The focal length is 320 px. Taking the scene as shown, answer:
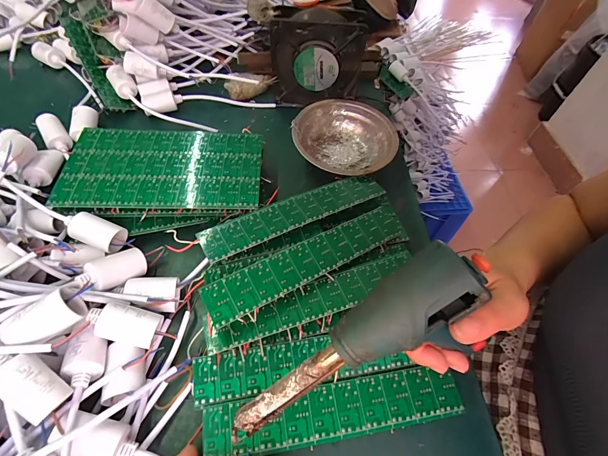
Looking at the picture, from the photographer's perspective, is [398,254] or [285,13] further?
[285,13]

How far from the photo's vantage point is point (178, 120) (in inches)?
17.23

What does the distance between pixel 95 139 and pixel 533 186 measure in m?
1.665

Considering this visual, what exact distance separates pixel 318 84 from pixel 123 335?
382mm

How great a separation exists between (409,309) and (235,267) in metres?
0.169

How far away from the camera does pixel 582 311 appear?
249mm

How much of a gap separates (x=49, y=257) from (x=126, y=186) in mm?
94

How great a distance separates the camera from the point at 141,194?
32.3cm

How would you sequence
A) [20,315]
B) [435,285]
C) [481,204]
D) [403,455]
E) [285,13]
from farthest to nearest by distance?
[481,204] > [285,13] > [403,455] > [20,315] > [435,285]

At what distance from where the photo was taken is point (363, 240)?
0.319 m

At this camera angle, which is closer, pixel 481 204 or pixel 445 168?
pixel 445 168

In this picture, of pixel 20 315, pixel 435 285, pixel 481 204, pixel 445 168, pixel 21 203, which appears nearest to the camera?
pixel 435 285

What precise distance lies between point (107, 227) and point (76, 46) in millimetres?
333

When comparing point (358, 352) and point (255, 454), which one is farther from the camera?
point (255, 454)

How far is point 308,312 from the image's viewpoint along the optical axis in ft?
0.910

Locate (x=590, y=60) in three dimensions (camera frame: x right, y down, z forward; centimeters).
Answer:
(126.7, -74.4, 141.7)

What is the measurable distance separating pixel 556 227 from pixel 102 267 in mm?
426

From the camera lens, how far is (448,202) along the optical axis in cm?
99.1

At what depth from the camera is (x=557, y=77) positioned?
61.92 inches

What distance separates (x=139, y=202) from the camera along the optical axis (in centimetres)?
31.7

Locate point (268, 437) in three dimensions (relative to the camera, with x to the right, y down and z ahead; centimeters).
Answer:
(-2.7, 15.7, 24.1)

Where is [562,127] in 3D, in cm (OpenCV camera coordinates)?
(112.5, -43.8, 139.2)

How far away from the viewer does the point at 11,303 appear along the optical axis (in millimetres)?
229
